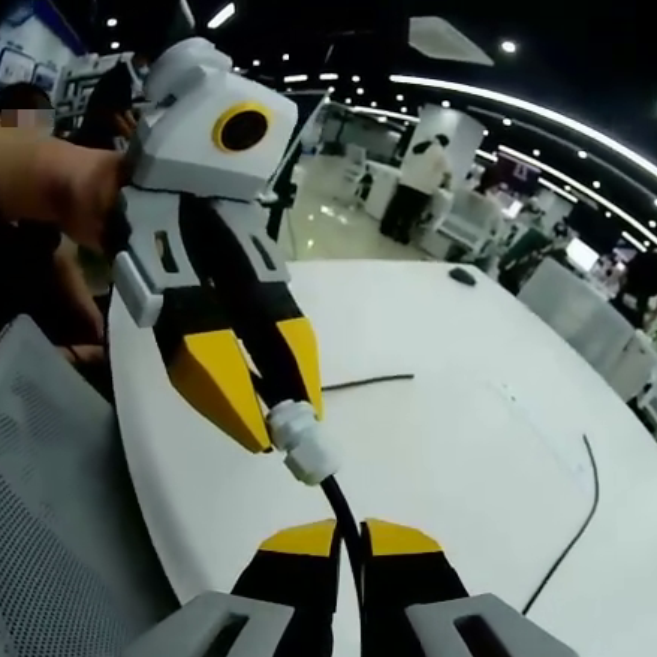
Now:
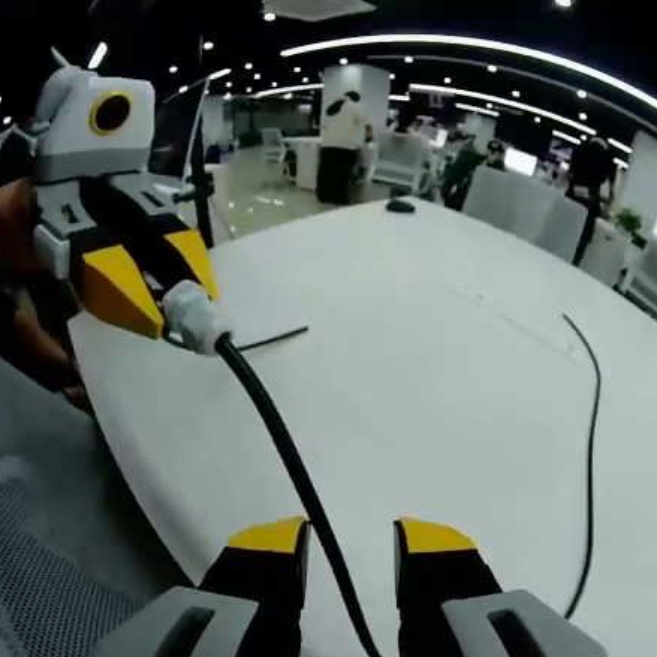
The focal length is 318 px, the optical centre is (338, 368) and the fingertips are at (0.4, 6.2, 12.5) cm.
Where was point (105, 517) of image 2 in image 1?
[104, 514]
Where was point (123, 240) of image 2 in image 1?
[232, 319]
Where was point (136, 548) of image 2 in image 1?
[128, 550]
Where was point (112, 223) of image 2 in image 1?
[215, 273]
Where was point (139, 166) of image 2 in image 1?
[252, 197]
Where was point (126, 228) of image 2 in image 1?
[232, 293]
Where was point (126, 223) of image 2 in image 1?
[232, 285]
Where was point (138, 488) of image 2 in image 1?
[142, 493]
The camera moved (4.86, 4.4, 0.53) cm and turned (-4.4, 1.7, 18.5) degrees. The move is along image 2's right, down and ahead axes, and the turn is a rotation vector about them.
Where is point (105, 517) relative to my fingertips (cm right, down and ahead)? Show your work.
In image 1: (104, 514)
Lens distortion: too large to triangulate
Estimated depth: about 21.2 cm
Right of the camera: about -21.8 cm
Down from the camera: about 13.9 cm
From the fingertips = (right, down, depth) - fingertips = (-21.8, 13.9, 21.2) - (0.4, 6.2, 12.5) = (-22.2, 7.7, 8.7) cm
Between the fingers? no
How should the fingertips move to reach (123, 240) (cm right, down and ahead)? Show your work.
In image 1: (232, 319)
Lens distortion: too large to triangulate
Estimated depth: about 13.7 cm
Right of the camera: about -12.1 cm
Down from the camera: about -7.2 cm
From the fingertips = (right, down, depth) - fingertips = (-12.1, -7.2, 13.7) - (0.4, 6.2, 12.5) = (-12.5, -13.4, 1.2) cm
Between the fingers? no
